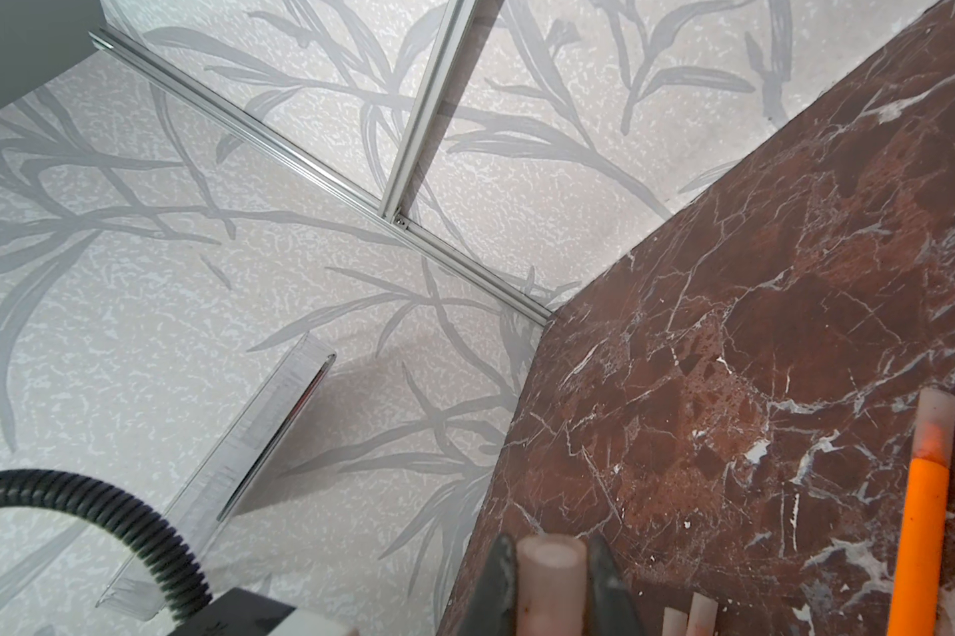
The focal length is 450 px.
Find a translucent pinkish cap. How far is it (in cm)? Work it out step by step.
Pixel: (935, 411)
Opposite edges: (929, 459), (939, 390)
Apparent span = √((939 - 929)² + (459 - 390)²) = 70 px
Physical span ≈ 3.4 cm
Distance = focal length · physical span / apparent span = 450 · 3.4 / 70 = 21.9 cm
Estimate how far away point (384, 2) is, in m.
0.613
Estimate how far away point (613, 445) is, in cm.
49.9
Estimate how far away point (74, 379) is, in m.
0.624
